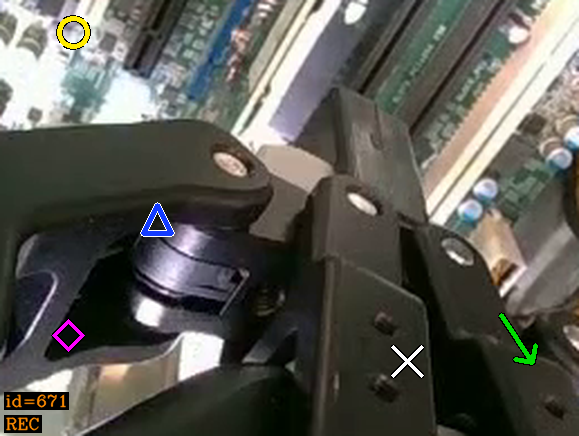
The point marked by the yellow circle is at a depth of 26 centimetres.
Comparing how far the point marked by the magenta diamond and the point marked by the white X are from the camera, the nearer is the point marked by the white X.
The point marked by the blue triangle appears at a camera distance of 10 centimetres.
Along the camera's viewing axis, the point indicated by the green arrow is 10 centimetres out.
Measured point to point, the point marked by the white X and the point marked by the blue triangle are 3 centimetres apart.
